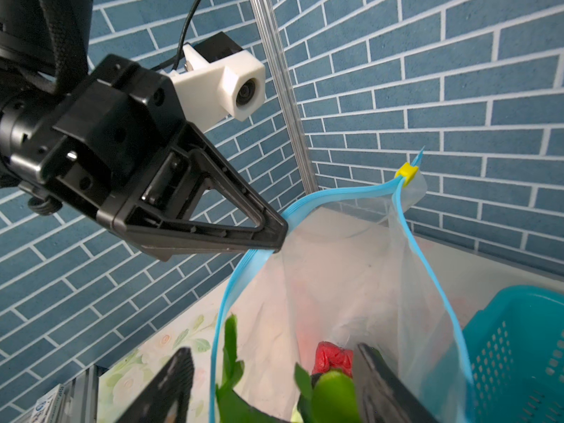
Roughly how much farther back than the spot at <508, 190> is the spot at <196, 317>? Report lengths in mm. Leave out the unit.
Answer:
145
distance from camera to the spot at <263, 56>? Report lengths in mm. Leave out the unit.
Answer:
626
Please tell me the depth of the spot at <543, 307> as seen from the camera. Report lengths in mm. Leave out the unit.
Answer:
269
